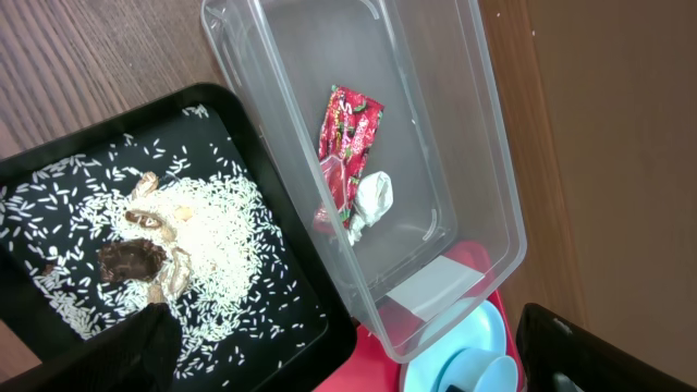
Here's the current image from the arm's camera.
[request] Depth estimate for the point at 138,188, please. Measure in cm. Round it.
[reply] approximately 26 centimetres
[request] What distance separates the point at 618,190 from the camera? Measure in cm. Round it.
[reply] approximately 50 centimetres
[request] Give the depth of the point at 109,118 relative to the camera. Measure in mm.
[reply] approximately 252 millimetres
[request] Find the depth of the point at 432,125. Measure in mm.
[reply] approximately 384 millimetres
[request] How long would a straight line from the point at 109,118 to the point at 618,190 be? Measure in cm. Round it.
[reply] approximately 61 centimetres
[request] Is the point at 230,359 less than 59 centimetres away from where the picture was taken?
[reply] yep
